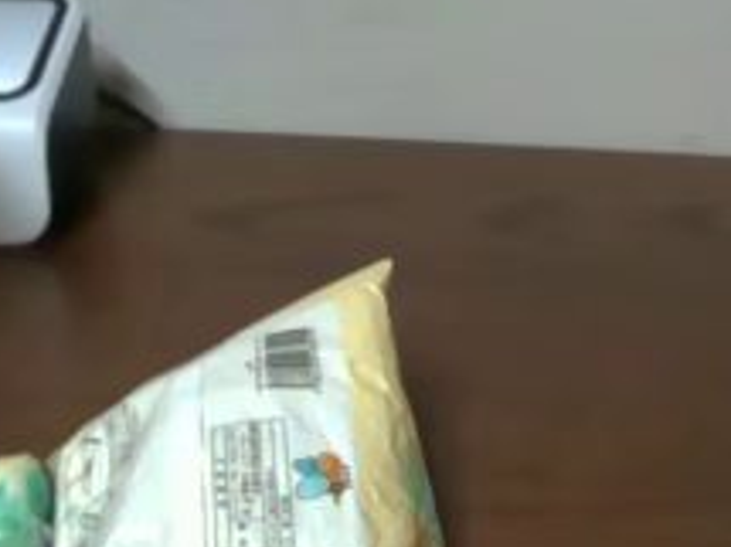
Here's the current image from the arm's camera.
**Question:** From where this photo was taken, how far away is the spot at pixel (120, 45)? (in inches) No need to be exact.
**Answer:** 24 in

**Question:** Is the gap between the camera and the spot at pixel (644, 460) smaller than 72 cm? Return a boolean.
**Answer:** true

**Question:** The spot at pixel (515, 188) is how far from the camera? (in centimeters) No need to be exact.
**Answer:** 56 cm

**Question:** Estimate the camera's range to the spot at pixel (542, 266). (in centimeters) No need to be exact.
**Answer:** 49 cm

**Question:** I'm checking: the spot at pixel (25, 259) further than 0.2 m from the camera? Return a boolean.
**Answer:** true

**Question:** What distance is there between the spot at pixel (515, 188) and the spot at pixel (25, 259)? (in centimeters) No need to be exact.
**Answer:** 24 cm

